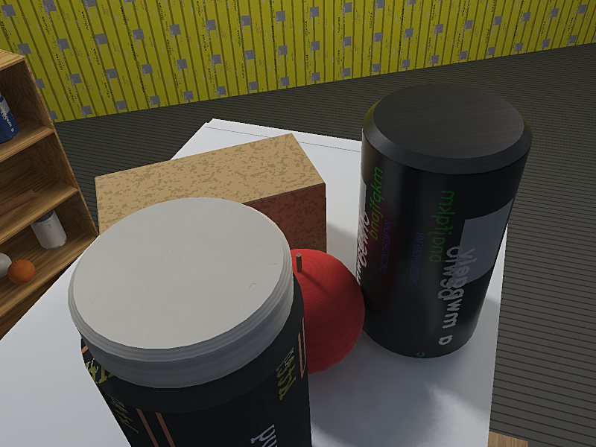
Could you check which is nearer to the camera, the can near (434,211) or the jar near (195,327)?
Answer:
The jar, it seems.
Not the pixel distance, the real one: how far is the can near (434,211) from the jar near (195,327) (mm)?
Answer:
That's roughly 111mm.
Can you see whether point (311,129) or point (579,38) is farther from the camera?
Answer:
The farther one is point (579,38).
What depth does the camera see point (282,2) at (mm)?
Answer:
Somewhere near 2592mm.
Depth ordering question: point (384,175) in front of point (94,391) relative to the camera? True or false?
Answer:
True.
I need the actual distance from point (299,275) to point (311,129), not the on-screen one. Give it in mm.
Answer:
Straight line: 2378mm.
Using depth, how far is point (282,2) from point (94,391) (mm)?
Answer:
Around 2630mm.
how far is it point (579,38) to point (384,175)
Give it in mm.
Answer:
approx 3567mm
